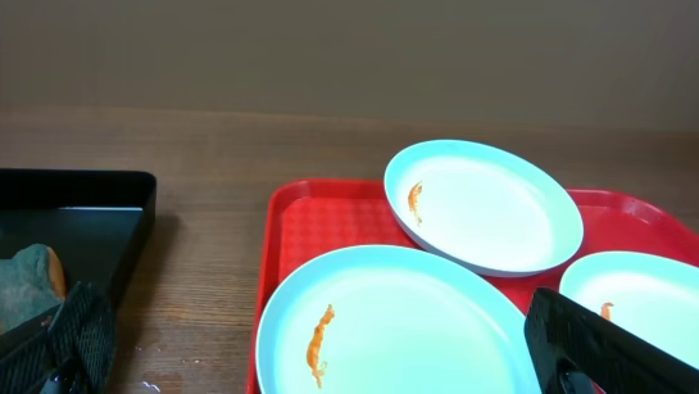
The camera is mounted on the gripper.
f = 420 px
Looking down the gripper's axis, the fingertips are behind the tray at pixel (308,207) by 28.8 cm.
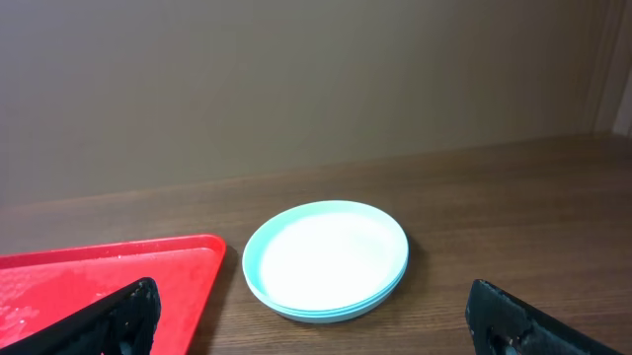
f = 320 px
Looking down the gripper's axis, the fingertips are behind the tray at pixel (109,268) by 25.8 cm.
